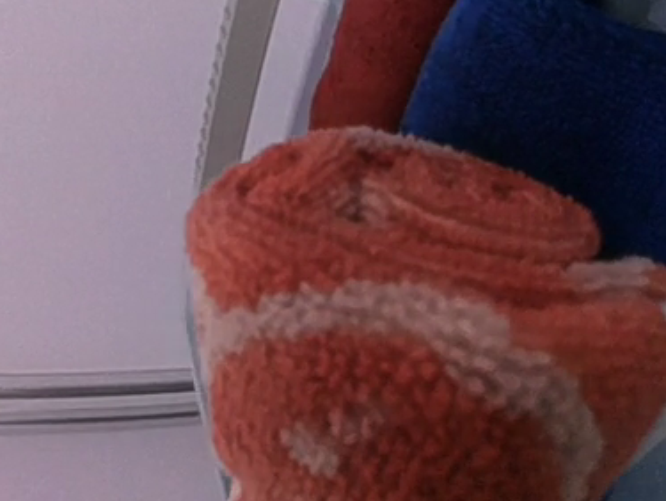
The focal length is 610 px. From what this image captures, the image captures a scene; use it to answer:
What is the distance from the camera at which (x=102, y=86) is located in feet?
0.873

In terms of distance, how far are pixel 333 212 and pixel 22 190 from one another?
26.9 cm

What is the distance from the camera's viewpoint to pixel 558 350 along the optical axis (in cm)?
6.3

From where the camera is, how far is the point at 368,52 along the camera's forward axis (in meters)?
0.133

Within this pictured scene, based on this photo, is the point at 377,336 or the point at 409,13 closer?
the point at 377,336

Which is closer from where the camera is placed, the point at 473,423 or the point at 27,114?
the point at 473,423

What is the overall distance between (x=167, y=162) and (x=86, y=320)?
0.128 m

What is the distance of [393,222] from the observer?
0.243 feet

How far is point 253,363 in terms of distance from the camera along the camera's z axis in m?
0.065

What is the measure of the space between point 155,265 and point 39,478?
170mm

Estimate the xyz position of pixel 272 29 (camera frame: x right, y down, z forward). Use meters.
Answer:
(-0.018, -0.063, 0.167)

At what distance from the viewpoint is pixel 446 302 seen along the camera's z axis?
6.6 centimetres

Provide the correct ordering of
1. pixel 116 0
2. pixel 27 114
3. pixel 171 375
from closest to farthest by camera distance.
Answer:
pixel 116 0, pixel 27 114, pixel 171 375

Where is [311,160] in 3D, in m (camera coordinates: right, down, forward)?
(-0.003, -0.012, 0.080)

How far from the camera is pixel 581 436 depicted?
0.204ft

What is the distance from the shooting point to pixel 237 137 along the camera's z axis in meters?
0.188

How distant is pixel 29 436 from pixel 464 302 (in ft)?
1.320

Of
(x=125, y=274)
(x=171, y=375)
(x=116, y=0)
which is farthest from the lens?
(x=171, y=375)

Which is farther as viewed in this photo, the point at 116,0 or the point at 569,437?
the point at 116,0

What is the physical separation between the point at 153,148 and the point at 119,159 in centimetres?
1.9

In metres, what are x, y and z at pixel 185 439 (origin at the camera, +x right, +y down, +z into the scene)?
(-0.106, 0.135, 0.412)

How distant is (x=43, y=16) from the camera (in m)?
0.234
